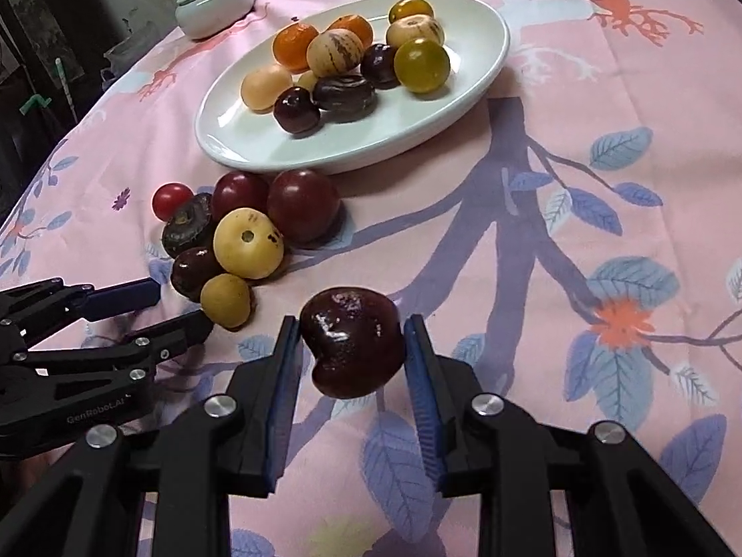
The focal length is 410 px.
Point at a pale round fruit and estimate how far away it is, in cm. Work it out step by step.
Position in the image: (247, 244)
Edges: (215, 232), (284, 255)
Apparent size = √((284 − 215)² + (255 − 232)²) = 73 px
Real size ≈ 3.9 cm
Distance = focal length × real size ÷ apparent size = 410 × 3.9 ÷ 73 = 21.9 cm
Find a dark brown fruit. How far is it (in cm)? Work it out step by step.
Position in the image: (351, 331)
Edges: (311, 350), (400, 329)
Apparent size = √((400 − 311)² + (350 − 329)²) = 91 px
Real size ≈ 2.7 cm
Distance = focal length × real size ÷ apparent size = 410 × 2.7 ÷ 91 = 12.2 cm
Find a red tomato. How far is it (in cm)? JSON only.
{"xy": [169, 196], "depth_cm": 27.5}
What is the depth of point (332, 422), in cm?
16.1
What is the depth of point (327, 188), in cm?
22.0
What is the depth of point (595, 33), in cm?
26.9
